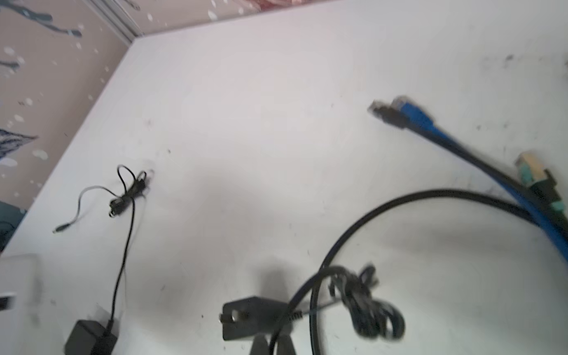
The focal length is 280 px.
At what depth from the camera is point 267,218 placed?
29.2cm

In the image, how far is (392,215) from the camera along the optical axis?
243 mm

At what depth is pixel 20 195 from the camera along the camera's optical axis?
1.854 feet

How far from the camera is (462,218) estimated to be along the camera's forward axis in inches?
8.72

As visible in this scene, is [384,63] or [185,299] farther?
[384,63]

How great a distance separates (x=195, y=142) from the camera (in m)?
0.40

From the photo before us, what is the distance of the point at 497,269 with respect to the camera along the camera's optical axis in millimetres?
198

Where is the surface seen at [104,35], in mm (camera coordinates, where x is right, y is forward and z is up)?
(-435, 666, 321)

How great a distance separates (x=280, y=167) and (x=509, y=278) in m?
0.21

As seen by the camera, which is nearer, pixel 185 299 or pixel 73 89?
pixel 185 299

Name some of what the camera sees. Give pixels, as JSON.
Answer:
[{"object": "thin cord", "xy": [371, 314]}]

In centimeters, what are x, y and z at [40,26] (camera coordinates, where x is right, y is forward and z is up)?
(-50.4, 56.3, 29.2)

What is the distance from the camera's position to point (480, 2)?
0.30 m

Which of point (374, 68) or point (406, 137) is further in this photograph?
point (374, 68)

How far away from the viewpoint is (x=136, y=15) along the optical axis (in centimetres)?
65.9

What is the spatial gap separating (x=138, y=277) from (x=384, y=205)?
296mm

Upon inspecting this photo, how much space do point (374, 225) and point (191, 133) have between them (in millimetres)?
292

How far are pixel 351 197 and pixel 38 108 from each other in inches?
26.91
